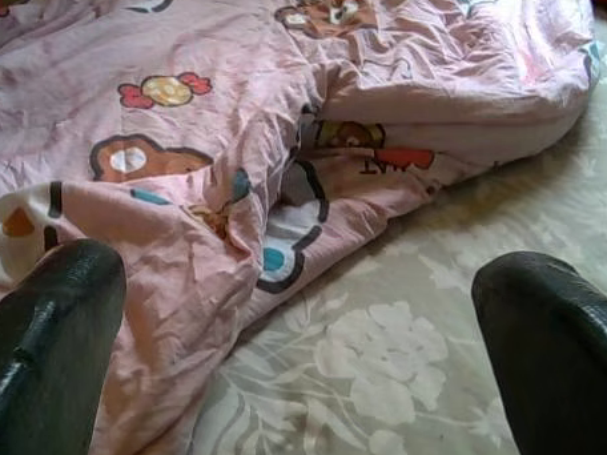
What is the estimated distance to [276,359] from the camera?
451 millimetres

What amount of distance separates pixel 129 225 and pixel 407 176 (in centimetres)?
29.6

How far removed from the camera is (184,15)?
0.81m

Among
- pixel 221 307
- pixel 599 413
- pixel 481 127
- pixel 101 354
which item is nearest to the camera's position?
pixel 599 413

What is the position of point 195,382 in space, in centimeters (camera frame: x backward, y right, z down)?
(-36.0, -7.5, 10.6)

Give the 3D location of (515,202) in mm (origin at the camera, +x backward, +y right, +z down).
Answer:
(-638, 242, -28)

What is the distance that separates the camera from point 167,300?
37.5cm

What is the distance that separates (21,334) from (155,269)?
0.34 metres

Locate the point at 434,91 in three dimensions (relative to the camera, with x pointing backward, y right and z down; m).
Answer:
(-0.565, 0.132, -0.139)

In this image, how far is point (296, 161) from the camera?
1.826 feet

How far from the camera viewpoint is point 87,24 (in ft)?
2.33

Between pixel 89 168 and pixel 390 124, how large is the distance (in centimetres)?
32.5

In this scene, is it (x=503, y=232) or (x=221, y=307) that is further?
(x=503, y=232)

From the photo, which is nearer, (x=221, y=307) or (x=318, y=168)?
(x=221, y=307)

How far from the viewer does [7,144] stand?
572 mm

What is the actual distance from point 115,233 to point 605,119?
692mm

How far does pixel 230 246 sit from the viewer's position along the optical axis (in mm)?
412

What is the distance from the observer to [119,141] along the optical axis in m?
0.61

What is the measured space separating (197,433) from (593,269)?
17.07 inches

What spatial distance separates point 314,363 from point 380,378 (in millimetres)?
55

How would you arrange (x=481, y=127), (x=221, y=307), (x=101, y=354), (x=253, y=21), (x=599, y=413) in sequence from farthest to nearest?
(x=253, y=21) → (x=481, y=127) → (x=221, y=307) → (x=101, y=354) → (x=599, y=413)

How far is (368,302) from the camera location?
50.4cm

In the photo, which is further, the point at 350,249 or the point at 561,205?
the point at 561,205
